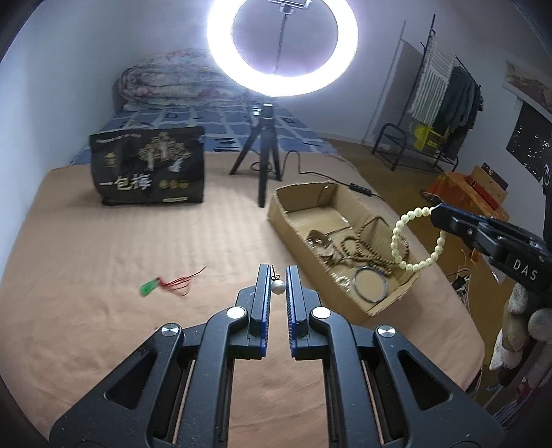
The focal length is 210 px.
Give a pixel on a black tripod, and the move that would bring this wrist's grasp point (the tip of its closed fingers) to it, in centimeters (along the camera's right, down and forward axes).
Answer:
[266, 152], offset (-2.0, -16.2, 27.2)

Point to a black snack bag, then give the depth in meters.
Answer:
[148, 165], 0.328 meters

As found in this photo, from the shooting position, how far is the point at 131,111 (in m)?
0.799

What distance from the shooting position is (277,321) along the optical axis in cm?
25.8

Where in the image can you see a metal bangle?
[371, 284]

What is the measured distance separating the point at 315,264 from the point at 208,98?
40.99 inches

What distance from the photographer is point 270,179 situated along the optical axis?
0.519 m

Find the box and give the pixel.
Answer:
(286,214)

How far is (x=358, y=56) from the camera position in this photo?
4.492ft

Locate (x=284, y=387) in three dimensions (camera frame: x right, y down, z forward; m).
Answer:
(0.010, 0.201, 0.190)

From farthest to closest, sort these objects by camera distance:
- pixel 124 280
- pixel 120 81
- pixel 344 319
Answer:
pixel 120 81 > pixel 124 280 > pixel 344 319

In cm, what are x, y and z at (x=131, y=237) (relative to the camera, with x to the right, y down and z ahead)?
(-24.6, 3.5, 29.8)

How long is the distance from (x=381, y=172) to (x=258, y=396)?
5.900 ft

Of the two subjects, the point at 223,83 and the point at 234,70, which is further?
the point at 223,83

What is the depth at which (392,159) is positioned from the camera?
74.32 inches

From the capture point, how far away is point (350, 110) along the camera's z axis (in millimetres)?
1775

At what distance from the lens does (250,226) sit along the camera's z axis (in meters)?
0.381

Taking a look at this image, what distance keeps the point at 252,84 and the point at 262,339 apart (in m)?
0.377

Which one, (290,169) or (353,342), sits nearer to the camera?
(353,342)

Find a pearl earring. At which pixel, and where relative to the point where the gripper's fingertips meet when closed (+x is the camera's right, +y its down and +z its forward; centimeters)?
[278,286], offset (0.1, 0.5, -1.4)

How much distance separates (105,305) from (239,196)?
33.1 centimetres

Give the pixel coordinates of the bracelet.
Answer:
(397,238)

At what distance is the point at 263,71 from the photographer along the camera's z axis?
0.309 metres
